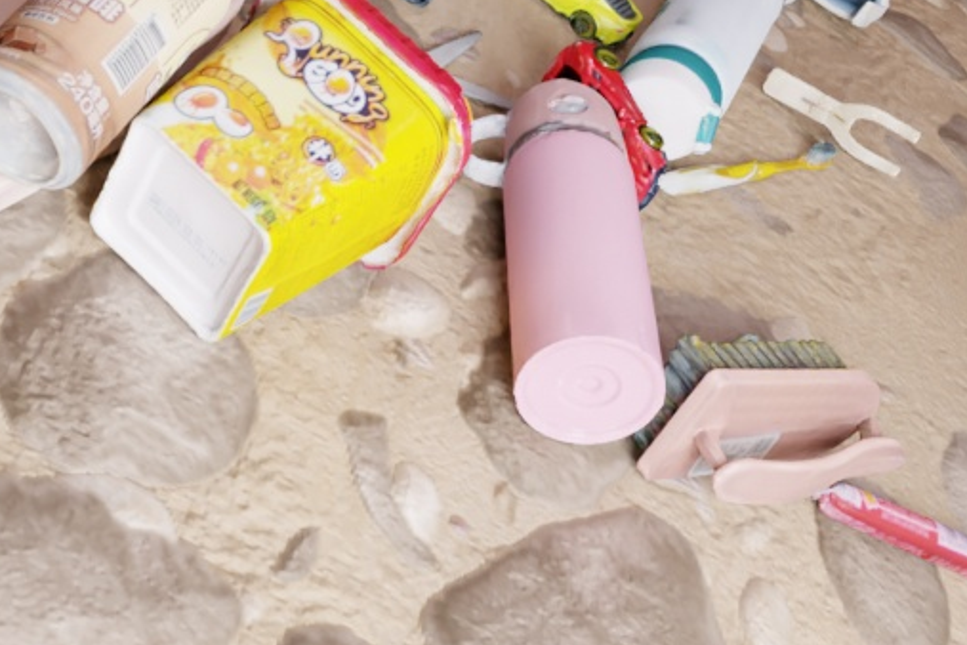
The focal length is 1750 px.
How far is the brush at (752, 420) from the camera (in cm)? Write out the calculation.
Edges: (634, 447), (902, 449)
True size across the line of sight ≈ 12.3 cm
Size in pixels = √((902 - 634)² + (449 - 447)²) = 268 px
Distance from the camera = focal length × true size / size in pixels = 1750 × 12.3 / 268 = 80.3 cm
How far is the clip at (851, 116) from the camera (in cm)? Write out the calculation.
Edges: (761, 88), (899, 167)
True size across the line of sight ≈ 10.0 cm
Size in pixels = √((899 - 761)² + (167 - 88)²) = 159 px
Distance from the camera = focal length × true size / size in pixels = 1750 × 10.0 / 159 = 110.1 cm
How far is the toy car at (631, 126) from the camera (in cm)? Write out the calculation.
Edges: (556, 56), (657, 188)
True size across the line of sight ≈ 8.9 cm
Size in pixels = √((657 - 556)² + (188 - 56)²) = 166 px
Distance from the camera = focal length × true size / size in pixels = 1750 × 8.9 / 166 = 93.8 cm
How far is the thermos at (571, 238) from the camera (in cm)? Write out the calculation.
Edges: (566, 80), (592, 444)
True size across the line of sight ≈ 17.2 cm
Size in pixels = √((592 - 566)² + (444 - 80)²) = 365 px
Distance from the camera = focal length × true size / size in pixels = 1750 × 17.2 / 365 = 82.5 cm
